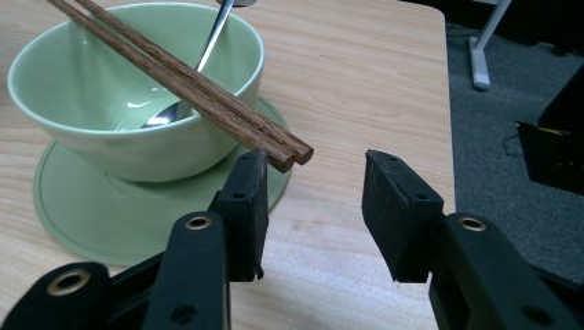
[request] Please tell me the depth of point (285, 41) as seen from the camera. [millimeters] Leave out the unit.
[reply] 305
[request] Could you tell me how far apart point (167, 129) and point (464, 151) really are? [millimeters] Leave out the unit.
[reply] 1225
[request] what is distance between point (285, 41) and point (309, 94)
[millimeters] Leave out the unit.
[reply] 88
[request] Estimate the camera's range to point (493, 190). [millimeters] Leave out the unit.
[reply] 1012
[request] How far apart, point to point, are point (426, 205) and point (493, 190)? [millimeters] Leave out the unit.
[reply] 1152
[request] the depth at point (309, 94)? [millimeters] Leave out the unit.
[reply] 252
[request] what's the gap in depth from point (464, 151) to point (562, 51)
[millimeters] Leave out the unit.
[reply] 531
